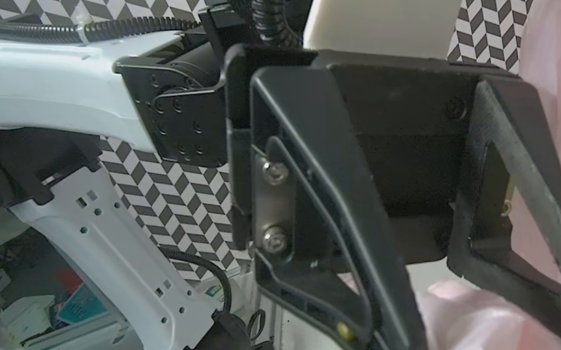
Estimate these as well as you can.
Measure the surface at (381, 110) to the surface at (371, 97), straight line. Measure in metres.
0.006
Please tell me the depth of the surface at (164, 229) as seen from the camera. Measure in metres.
0.838
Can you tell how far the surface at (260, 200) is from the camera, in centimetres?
13.1
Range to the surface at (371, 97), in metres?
0.130
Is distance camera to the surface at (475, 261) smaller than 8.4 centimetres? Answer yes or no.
no
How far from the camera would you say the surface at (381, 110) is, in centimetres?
13.2
